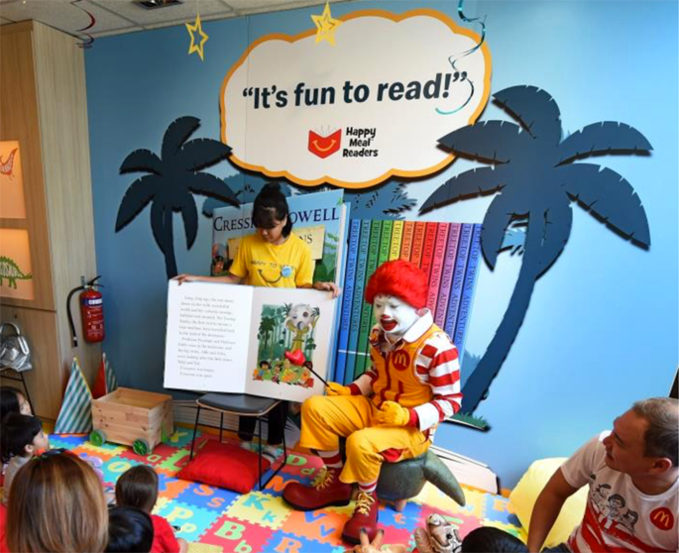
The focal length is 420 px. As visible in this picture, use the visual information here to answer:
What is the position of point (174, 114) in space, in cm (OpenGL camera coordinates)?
(-107, 105, -273)

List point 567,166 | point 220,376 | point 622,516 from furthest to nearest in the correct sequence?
point 220,376, point 567,166, point 622,516

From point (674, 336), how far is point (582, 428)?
0.63 m

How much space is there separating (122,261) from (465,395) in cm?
249

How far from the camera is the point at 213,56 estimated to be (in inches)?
101

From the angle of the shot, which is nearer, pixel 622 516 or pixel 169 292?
pixel 622 516

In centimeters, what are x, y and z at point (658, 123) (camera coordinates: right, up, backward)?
(145, 70, -191)

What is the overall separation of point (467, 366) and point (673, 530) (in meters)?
1.18

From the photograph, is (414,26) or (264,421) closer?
(414,26)

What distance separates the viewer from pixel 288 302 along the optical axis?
240cm

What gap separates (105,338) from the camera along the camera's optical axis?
124 inches

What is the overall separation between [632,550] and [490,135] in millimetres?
1784

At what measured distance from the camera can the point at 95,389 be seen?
3.00 m

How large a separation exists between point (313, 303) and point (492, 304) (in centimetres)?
97

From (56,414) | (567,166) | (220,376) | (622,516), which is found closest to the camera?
(622,516)

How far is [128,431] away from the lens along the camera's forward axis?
8.63 ft

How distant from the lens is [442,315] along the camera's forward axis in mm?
2322

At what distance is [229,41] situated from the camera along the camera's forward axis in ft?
8.27

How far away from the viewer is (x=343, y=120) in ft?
7.78

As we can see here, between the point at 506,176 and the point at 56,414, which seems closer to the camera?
the point at 506,176

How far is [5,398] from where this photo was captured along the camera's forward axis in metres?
2.22

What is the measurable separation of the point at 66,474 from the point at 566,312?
2.16 metres

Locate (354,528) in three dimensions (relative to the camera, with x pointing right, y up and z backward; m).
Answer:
(0.07, -1.15, -1.92)
